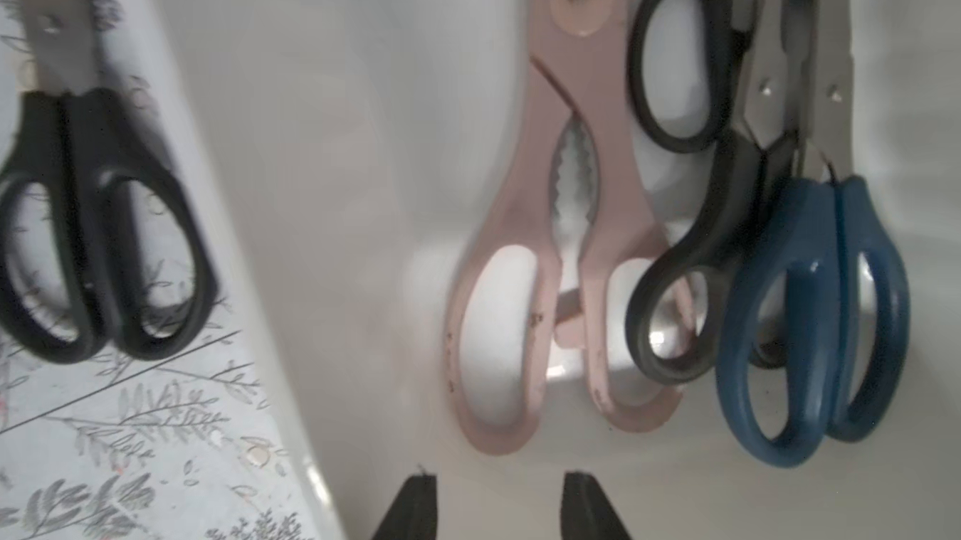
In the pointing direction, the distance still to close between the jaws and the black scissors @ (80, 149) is six centimetres.
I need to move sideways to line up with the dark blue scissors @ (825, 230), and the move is eight centimetres to the right.
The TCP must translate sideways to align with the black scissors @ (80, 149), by twelve centimetres to the left.
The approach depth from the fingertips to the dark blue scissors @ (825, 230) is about five centimetres.
